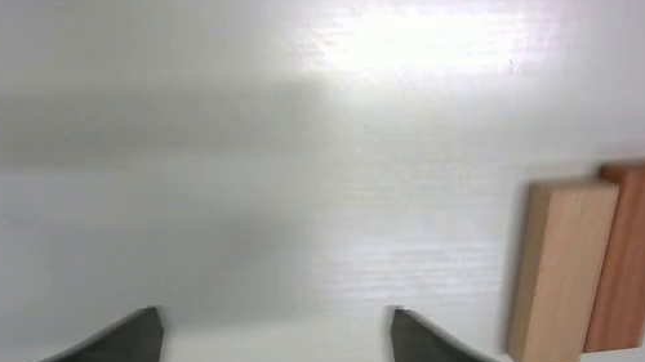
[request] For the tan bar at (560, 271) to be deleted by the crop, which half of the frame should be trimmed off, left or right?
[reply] Right.
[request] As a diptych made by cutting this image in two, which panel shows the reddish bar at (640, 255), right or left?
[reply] Right.
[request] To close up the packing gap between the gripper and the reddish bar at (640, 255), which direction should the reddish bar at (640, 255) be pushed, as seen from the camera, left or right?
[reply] Left.
